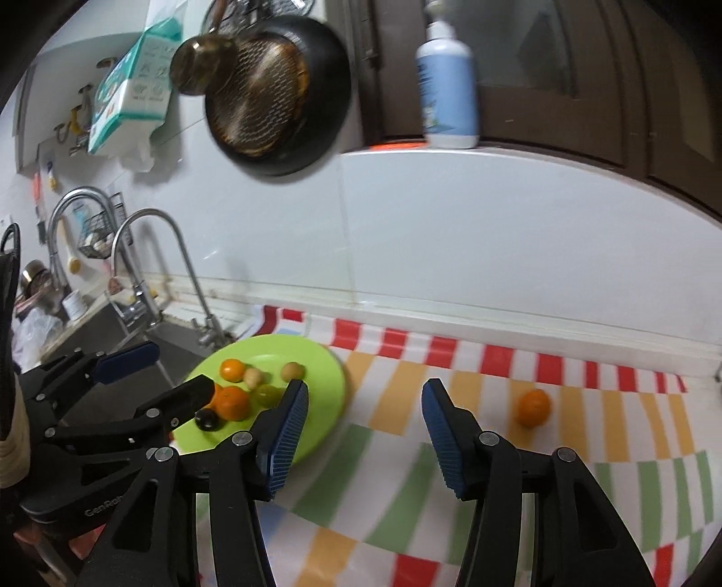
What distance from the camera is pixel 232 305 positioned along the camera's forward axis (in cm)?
48.2

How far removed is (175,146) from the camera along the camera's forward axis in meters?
0.346

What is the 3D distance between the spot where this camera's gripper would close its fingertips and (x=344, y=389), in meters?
0.199

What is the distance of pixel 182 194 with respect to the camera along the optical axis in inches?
15.88

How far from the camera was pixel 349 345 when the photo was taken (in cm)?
38.5

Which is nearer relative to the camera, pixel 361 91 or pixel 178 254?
pixel 361 91

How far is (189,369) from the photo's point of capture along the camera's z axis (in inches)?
15.36

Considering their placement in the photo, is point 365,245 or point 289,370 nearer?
point 289,370

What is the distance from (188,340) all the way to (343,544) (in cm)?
45.3

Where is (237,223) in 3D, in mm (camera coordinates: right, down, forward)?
(-204, -139, 396)

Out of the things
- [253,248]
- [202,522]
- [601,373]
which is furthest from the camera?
[253,248]

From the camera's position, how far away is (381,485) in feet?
0.704

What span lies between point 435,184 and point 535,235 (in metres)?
0.123

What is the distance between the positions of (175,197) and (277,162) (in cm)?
29.4

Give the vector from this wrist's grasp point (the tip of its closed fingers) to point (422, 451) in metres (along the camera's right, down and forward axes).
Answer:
(0.054, 0.099, 0.112)

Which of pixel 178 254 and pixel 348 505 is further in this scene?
pixel 178 254

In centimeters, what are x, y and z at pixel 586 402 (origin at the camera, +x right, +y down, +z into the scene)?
(26.7, 11.1, 24.4)

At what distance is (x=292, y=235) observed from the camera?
0.372 m

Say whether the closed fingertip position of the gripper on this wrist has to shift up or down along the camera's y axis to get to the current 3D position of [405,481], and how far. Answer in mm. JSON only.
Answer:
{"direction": "down", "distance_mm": 117}

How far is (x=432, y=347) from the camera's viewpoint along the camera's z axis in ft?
1.152

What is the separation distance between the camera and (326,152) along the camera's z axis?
28.8cm

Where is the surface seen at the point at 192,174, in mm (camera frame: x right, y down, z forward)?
(-297, -234, 370)

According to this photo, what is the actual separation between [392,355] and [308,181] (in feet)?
0.815

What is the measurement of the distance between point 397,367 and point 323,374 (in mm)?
92

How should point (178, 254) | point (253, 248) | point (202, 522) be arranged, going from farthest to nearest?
1. point (178, 254)
2. point (253, 248)
3. point (202, 522)

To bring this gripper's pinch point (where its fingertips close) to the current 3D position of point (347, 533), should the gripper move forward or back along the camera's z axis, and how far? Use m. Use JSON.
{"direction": "forward", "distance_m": 0.047}

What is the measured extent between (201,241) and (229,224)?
3.98 inches
